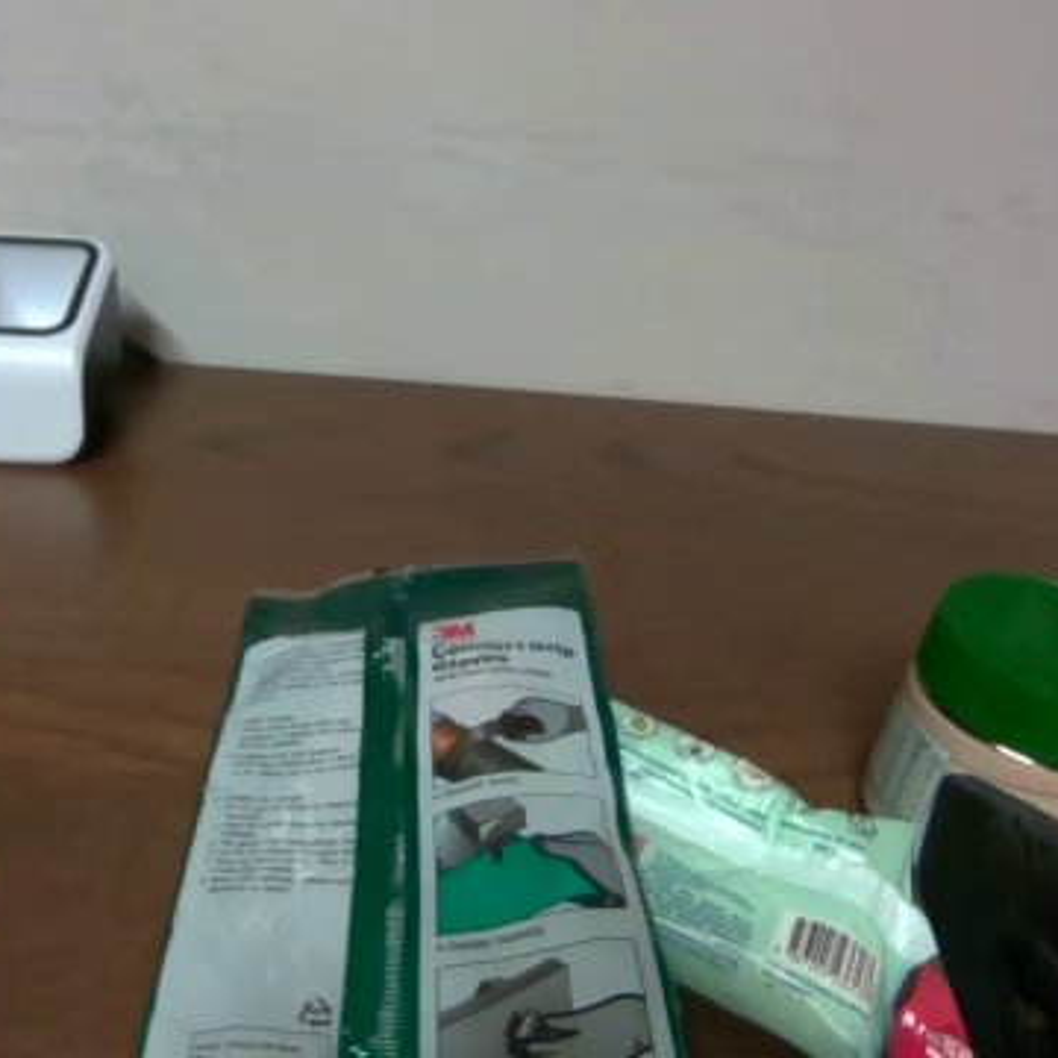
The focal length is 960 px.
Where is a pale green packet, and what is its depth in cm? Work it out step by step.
Pixel: (794, 938)
Endpoints: (702, 996), (789, 790)
Size in the image = sqrt((789 - 702)**2 + (996 - 790)**2) = 224 px
Physical size ~ 6.5 cm
Distance from the camera = focal length * physical size / size in the image = 960 * 6.5 / 224 = 27.9 cm
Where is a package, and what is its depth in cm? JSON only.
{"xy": [409, 924], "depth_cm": 25.3}
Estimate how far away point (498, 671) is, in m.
0.32
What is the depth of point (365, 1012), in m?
0.24
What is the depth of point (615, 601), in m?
0.42
